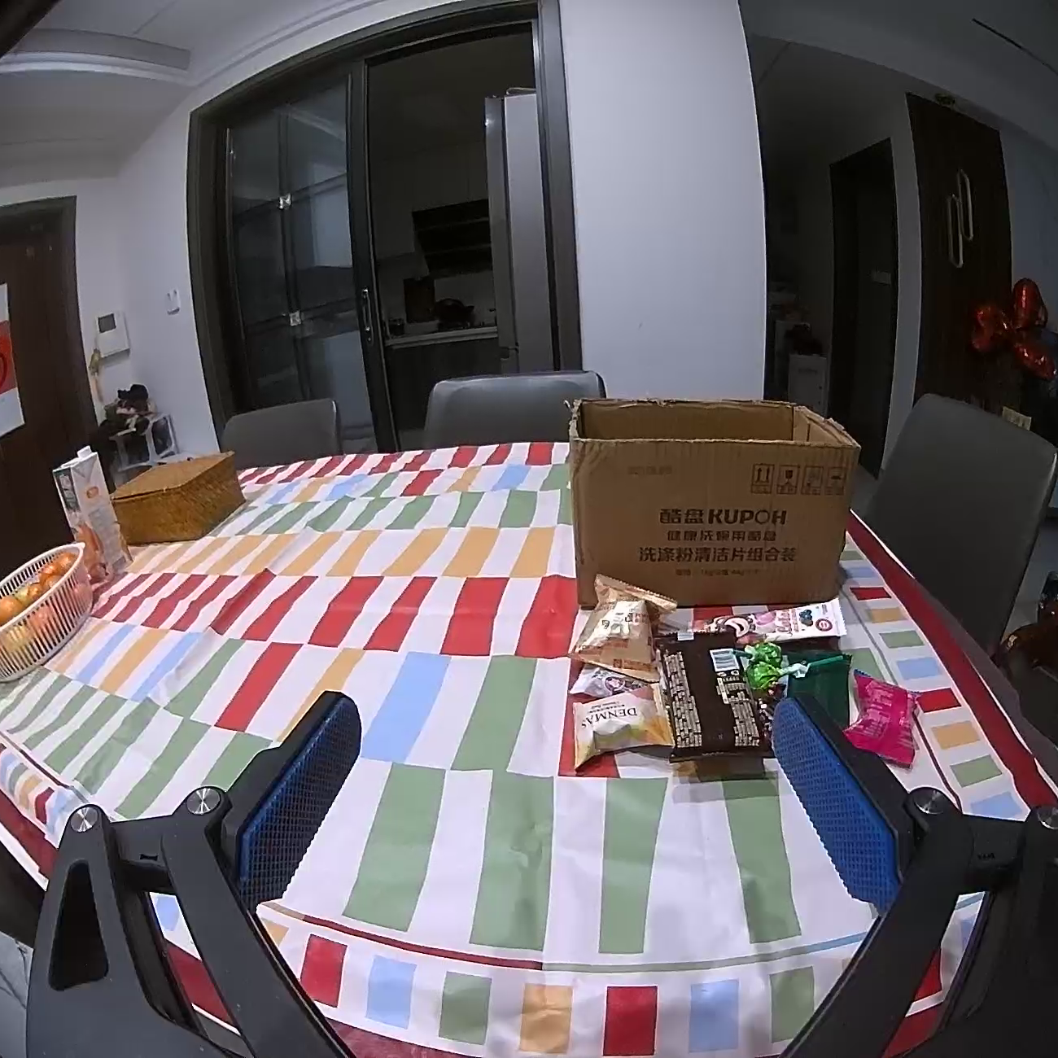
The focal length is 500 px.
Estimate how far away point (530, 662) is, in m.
0.38
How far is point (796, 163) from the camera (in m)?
2.68
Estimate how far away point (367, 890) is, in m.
0.21
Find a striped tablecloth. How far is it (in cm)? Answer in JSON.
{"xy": [426, 732], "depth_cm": 31.5}
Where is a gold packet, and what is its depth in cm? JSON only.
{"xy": [622, 631], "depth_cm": 35.7}
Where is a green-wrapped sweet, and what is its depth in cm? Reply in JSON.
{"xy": [763, 662], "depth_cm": 32.1}
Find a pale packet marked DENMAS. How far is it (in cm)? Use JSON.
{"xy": [620, 725], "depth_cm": 28.0}
